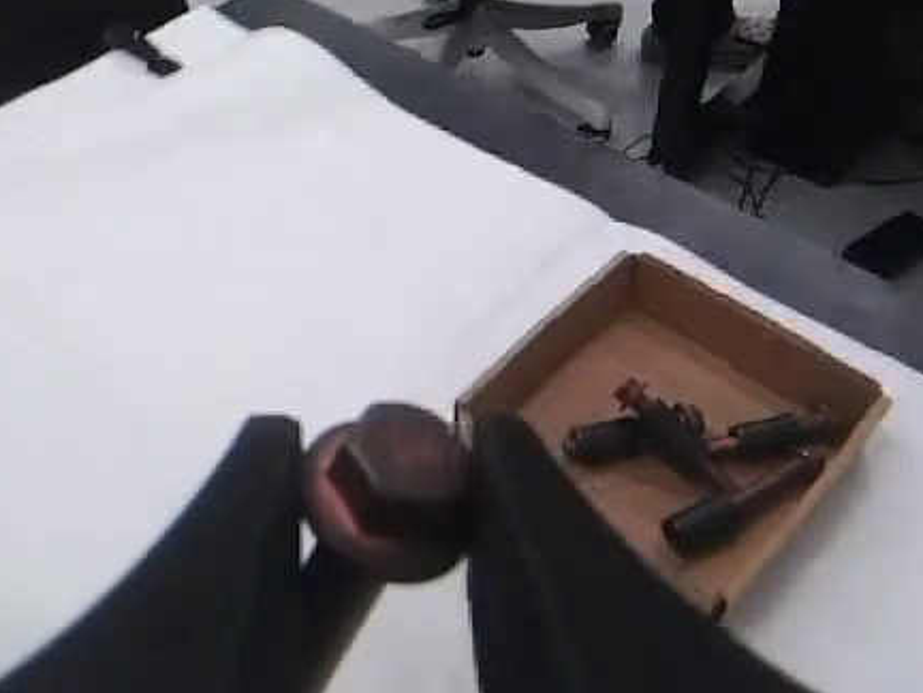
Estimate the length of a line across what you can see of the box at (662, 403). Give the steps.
Physical span ≈ 15.4 cm
Opposite edges: (545, 318), (811, 512)
Span in the image = √((811 - 545)² + (512 - 318)²) = 329 px
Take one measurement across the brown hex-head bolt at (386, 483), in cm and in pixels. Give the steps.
Physical span ≈ 1.8 cm
Opposite edges: (386, 403), (386, 580)
Span in the image = 580 - 403 = 177 px
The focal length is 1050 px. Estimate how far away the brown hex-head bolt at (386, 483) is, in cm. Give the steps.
Depth = focal length × physical span / span in the image = 1050 × 1.8 / 177 = 10.7 cm
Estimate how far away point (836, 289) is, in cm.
62.1
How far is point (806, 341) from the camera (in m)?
0.538
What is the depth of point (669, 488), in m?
0.520
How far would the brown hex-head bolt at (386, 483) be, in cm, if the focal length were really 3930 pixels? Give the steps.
Depth = focal length × physical span / span in the image = 3930 × 1.8 / 177 = 40.0 cm
